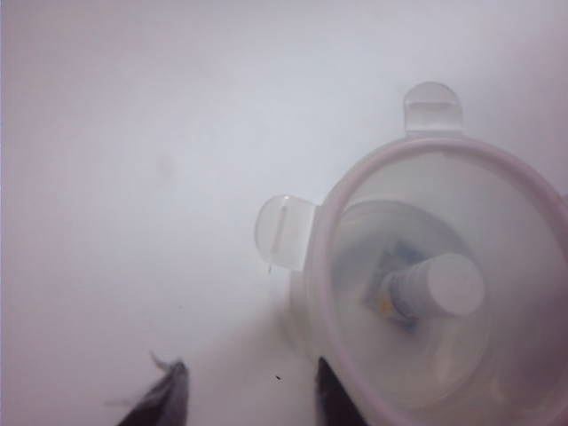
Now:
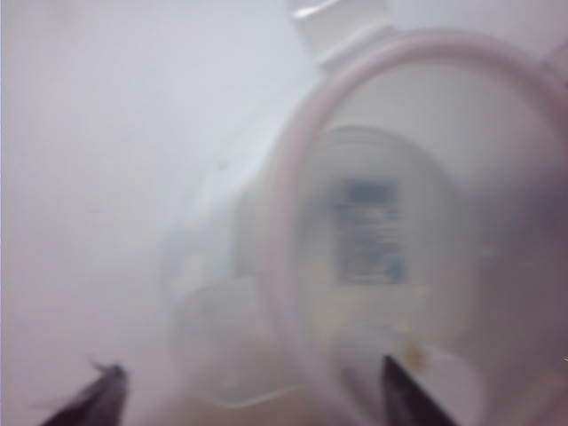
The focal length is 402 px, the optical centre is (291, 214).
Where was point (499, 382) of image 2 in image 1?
out of view
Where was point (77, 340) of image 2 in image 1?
hidden
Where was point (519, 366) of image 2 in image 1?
out of view
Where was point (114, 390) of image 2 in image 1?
on the gripper
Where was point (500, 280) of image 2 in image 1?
[506, 359]
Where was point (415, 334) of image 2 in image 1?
[430, 408]
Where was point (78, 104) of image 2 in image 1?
[170, 232]
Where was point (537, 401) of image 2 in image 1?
out of view
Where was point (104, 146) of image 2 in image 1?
[186, 260]
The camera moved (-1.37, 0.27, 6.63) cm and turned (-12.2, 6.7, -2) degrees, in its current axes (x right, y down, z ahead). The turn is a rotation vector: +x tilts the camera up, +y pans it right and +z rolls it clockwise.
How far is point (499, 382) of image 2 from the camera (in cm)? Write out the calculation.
Match in image 1: out of view, so can't triangulate
Depth ~ 22.9 cm
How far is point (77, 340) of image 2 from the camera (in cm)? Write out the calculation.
Match in image 1: hidden, so can't triangulate
Depth ~ 16.3 cm
